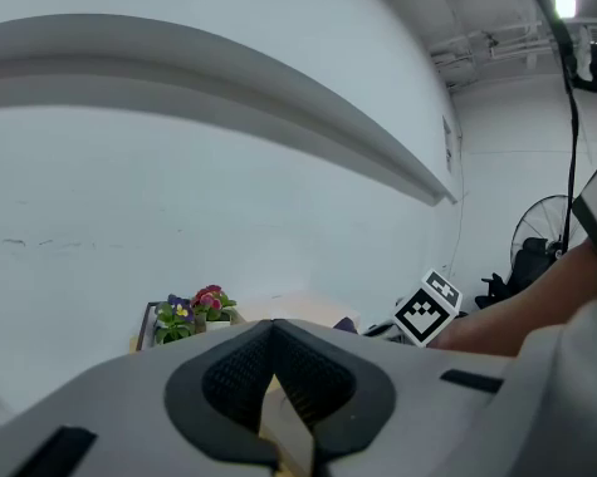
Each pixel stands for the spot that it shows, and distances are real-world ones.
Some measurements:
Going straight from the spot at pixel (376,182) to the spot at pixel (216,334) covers 105.5 centimetres.
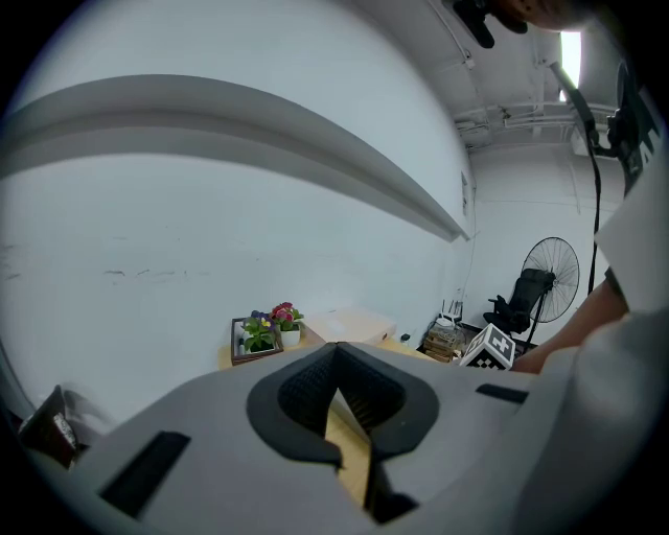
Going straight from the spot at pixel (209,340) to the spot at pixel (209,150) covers 58.8 centimetres.
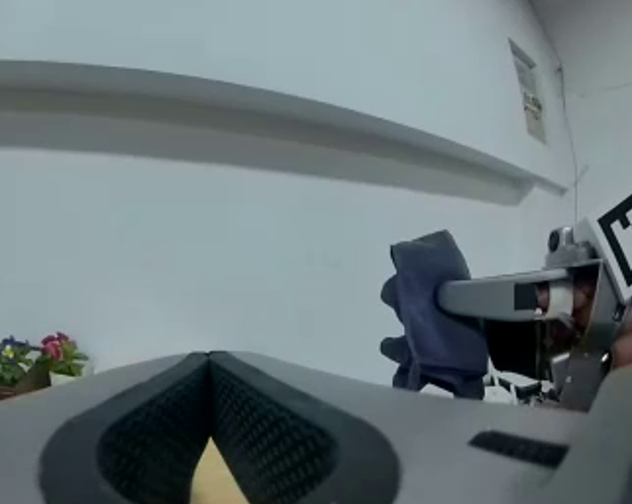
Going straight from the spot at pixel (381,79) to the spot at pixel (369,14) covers 22.3 centimetres.
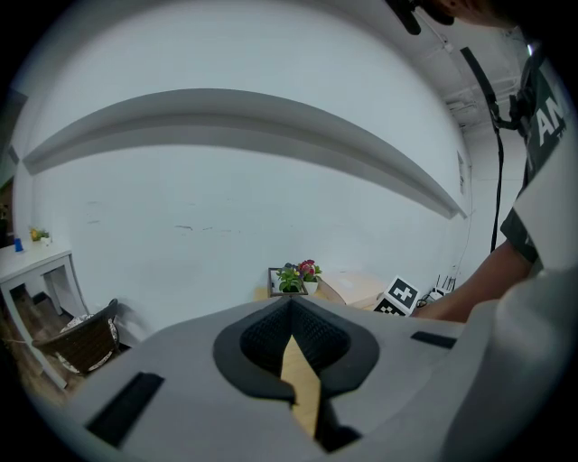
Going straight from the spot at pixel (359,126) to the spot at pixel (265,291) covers 79.4 centimetres.
